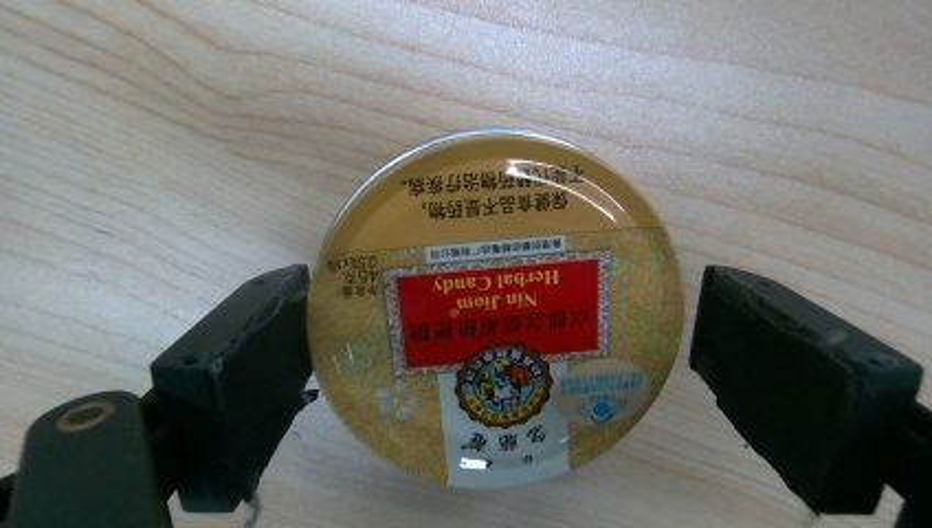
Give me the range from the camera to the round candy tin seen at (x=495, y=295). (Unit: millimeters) The distance between the lens and the round candy tin seen at (x=495, y=295) is 74 millimeters.
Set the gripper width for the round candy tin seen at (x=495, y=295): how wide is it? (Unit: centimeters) Edge to edge, the round candy tin seen at (x=495, y=295) spans 6.0 centimeters.
